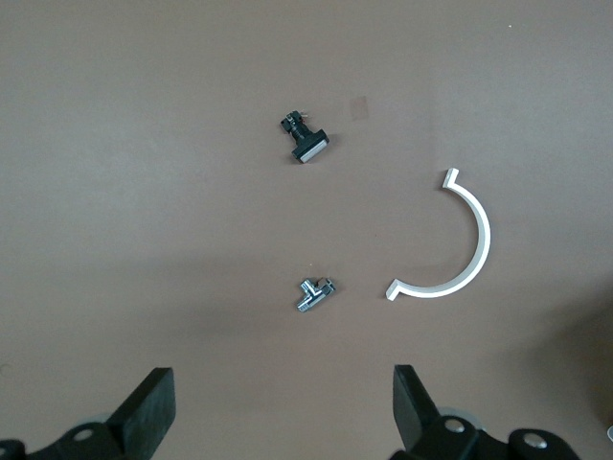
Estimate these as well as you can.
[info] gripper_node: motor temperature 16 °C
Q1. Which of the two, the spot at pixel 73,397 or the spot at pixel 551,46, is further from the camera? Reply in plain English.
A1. When the spot at pixel 73,397 and the spot at pixel 551,46 are compared by camera distance, the farther is the spot at pixel 73,397.

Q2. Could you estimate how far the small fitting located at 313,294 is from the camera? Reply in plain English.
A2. Along the camera's viewing axis, the small fitting located at 313,294 is 51 cm out.

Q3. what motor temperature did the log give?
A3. the log gave a motor temperature of 16 °c.

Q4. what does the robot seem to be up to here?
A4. probably about to pick up small parts

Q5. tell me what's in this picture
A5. a black gripper's fingers reach in over a plain grey-brown surface with a white curved piece, a small shiny metal t-shaped fitting and a small black part with a pale end on it.

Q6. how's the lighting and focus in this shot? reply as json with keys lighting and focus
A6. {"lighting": "soft and a bit dim, with shadow at the lower right", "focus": "reasonably sharp"}

